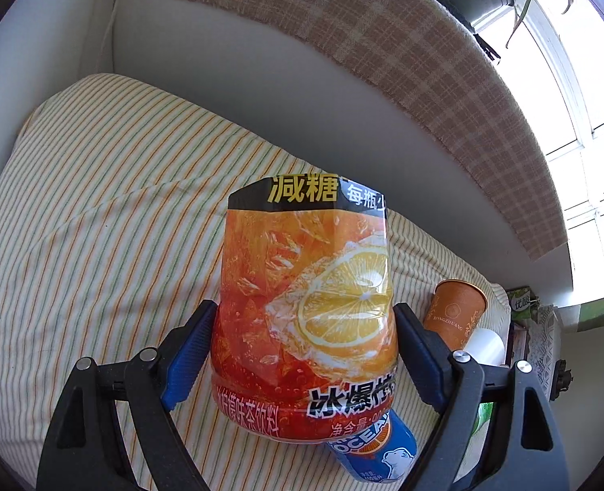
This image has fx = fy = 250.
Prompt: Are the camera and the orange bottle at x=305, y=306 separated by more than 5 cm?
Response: Yes

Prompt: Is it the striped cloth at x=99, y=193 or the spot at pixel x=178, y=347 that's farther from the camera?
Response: striped cloth at x=99, y=193

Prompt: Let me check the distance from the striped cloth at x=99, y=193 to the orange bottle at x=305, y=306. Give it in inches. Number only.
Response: 6.6

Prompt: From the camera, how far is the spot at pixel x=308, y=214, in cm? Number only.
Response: 8.4

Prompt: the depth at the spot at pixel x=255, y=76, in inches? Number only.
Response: 9.6

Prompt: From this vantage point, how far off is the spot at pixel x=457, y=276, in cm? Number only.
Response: 31.3

